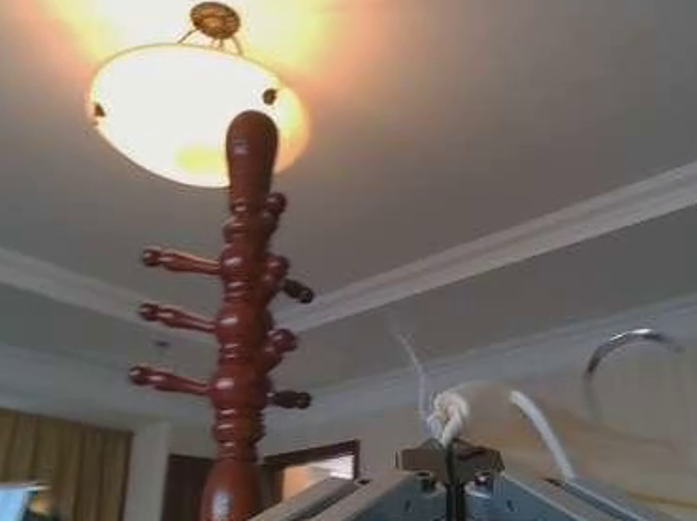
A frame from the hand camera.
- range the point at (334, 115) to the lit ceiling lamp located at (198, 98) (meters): 0.76
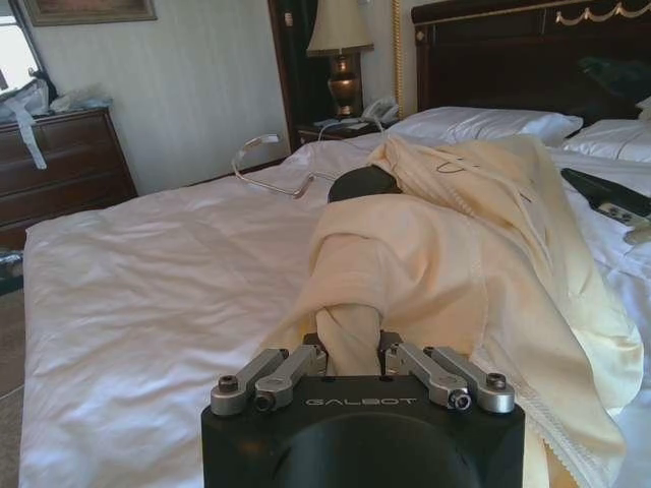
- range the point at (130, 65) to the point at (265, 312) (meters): 3.04
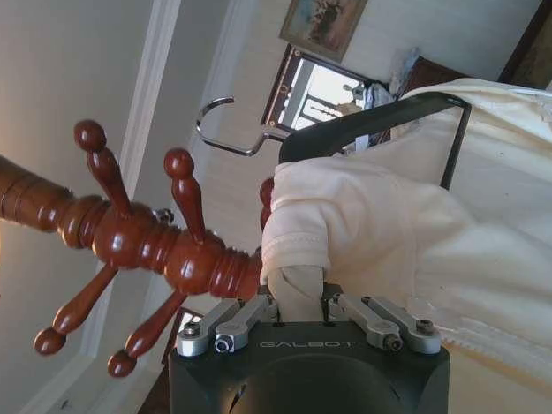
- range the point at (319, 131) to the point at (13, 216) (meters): 0.39
